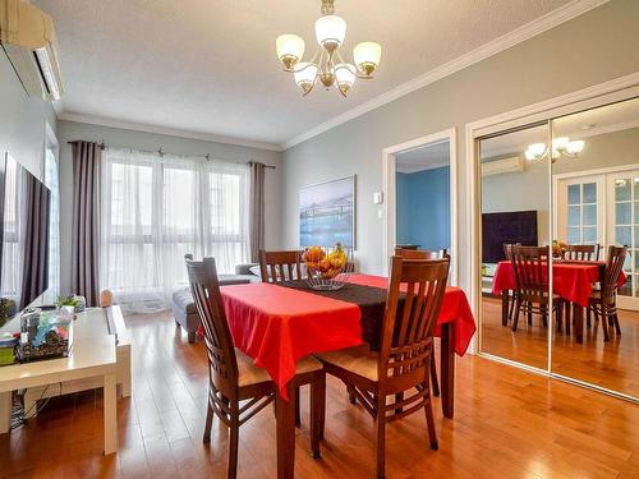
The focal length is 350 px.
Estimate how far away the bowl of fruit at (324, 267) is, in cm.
194.6
